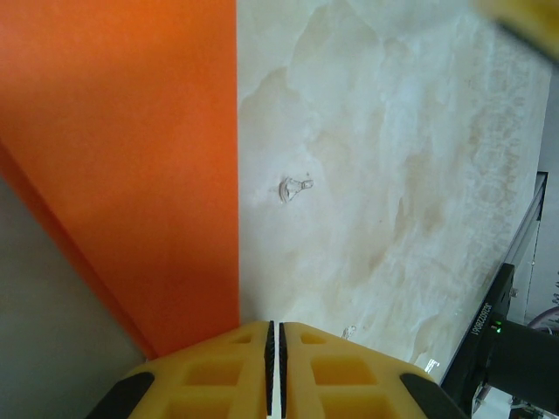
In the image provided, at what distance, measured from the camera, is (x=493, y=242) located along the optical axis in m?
0.31

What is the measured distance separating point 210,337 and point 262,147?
0.05 meters

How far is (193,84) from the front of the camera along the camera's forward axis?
64mm

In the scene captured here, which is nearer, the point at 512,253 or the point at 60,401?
the point at 60,401

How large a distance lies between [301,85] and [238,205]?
37 mm

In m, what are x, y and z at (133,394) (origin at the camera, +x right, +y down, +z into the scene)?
(-0.023, 0.030, 0.056)

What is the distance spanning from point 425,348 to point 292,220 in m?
0.17

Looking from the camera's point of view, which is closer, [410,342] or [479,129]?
[410,342]

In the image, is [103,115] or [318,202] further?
[318,202]

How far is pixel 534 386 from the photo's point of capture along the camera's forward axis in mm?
277

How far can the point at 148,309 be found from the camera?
0.07m

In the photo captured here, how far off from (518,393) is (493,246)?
0.408 feet

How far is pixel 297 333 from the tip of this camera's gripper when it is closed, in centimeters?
1.5

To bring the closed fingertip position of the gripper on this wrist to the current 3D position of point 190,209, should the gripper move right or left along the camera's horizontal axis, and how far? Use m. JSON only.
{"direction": "left", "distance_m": 0.017}

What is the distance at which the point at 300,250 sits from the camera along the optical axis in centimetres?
10.4

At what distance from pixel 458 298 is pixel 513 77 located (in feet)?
0.56

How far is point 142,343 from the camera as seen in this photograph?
0.227ft

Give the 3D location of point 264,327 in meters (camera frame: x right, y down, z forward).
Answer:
(-0.002, 0.028, 0.084)

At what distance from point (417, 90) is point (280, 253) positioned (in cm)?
9.7

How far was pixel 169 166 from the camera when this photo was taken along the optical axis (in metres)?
0.06

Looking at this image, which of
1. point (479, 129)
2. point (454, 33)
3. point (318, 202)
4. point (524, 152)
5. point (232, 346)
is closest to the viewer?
point (232, 346)

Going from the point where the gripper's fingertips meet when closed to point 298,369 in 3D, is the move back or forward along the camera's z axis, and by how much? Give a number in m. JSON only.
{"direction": "back", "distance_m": 0.029}

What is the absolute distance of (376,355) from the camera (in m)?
0.07

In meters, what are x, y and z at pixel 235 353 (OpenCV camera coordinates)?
(-0.008, 0.029, 0.071)

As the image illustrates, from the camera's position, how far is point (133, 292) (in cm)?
6.4

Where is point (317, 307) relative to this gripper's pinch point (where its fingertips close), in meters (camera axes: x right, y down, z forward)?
(0.014, -0.002, 0.022)

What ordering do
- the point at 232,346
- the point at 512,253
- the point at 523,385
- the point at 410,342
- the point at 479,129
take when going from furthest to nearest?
the point at 512,253 → the point at 523,385 → the point at 479,129 → the point at 410,342 → the point at 232,346
